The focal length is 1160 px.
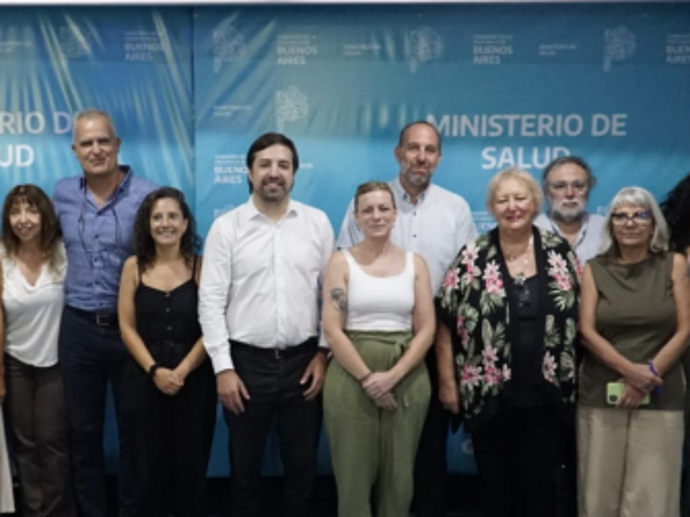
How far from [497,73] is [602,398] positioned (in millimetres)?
1745

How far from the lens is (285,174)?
4.51 meters

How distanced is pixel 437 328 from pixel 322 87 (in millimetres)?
1438

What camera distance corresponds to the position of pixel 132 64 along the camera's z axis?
17.6 ft

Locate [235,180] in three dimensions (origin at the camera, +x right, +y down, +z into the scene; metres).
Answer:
(-0.51, -0.37, 5.43)

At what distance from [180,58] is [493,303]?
1.97 m

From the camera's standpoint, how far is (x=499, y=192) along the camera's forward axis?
14.5 ft

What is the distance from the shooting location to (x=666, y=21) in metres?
5.61

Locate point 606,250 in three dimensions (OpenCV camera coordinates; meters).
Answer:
(0.99, -0.03, 4.60)

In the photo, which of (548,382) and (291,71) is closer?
(548,382)

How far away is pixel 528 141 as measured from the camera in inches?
220

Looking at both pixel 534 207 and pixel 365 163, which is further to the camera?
pixel 365 163

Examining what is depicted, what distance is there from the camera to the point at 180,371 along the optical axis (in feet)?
15.0

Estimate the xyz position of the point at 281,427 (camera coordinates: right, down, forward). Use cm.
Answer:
(-25, 68, 463)

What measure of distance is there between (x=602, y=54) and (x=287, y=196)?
188 cm

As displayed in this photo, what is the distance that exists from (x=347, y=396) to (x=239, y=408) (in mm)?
432

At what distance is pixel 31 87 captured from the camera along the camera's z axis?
17.4 feet

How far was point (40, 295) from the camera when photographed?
4765 millimetres

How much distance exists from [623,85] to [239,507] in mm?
2652

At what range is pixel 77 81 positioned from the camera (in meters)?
5.34

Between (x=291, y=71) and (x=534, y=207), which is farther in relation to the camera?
(x=291, y=71)
